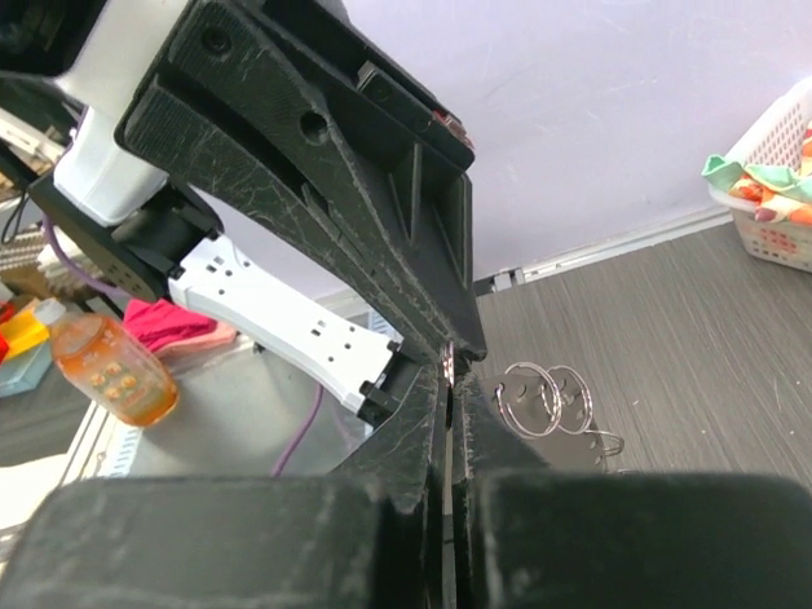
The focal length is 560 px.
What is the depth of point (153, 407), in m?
0.750
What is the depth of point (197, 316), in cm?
84.3
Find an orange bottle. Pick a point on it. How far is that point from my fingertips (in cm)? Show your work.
Where the fingertips would meet: at (450, 385), depth ≈ 14.9 cm
Orange bottle: at (105, 362), depth ≈ 68.6 cm
Forward = object depth - fingertip depth = 68.6 - 14.9 = 53.7 cm
Right of the fingertips ≈ -43.9 cm
Down from the fingertips ≈ 3.8 cm
Straight-line distance = sqrt(forward^2 + right^2 + down^2) = sqrt(53.7^2 + (-43.9)^2 + 3.8^2) = 69.5 cm
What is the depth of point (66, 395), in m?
2.322
